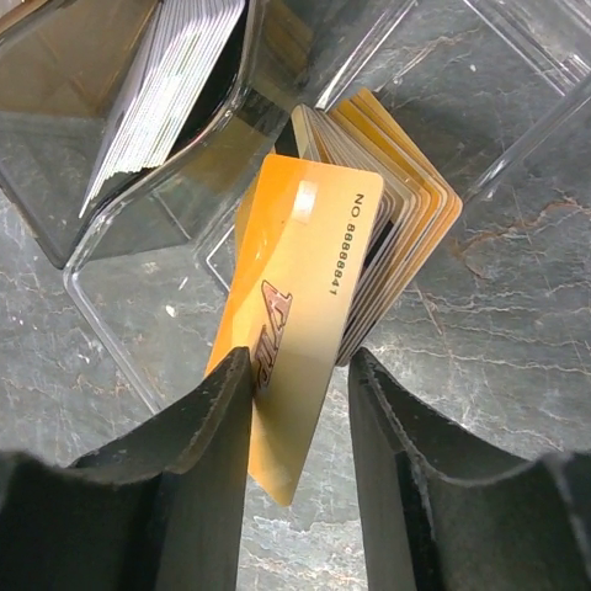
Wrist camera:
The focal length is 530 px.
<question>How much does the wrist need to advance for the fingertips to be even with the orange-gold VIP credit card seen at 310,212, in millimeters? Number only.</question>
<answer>16</answer>
